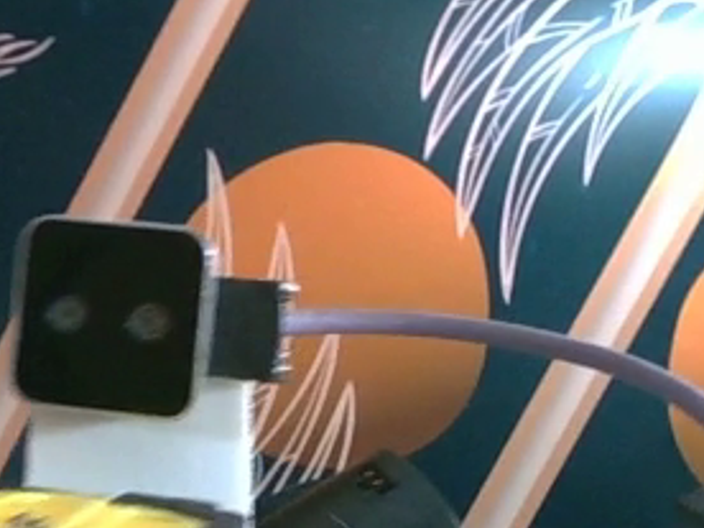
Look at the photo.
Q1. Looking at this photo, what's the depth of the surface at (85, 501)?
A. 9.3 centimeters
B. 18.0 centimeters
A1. B.

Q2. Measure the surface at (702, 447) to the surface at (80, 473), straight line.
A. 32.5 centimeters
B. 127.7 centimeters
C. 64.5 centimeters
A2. C.

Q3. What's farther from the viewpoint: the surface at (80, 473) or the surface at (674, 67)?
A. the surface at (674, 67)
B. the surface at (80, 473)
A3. A.

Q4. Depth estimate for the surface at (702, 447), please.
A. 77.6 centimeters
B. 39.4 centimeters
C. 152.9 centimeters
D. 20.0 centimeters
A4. A.

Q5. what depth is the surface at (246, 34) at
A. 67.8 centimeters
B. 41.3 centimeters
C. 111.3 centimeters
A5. A.

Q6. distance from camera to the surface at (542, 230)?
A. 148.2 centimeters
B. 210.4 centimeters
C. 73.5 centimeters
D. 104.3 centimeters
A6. C.

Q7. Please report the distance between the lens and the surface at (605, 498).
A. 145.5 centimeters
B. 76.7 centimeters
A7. B.

